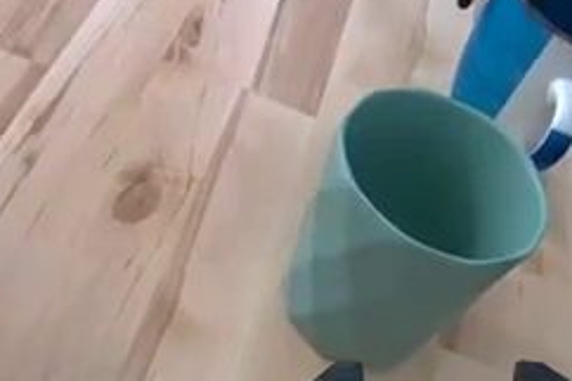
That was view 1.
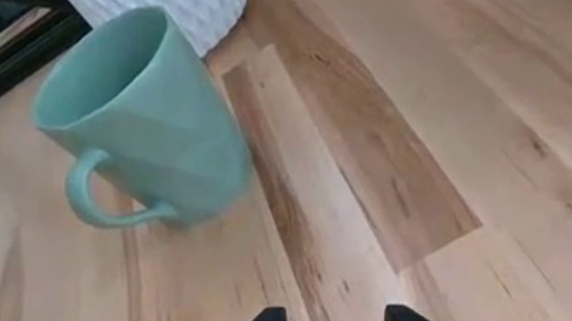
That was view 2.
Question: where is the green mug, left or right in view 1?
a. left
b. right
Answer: b

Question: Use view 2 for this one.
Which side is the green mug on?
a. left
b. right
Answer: a

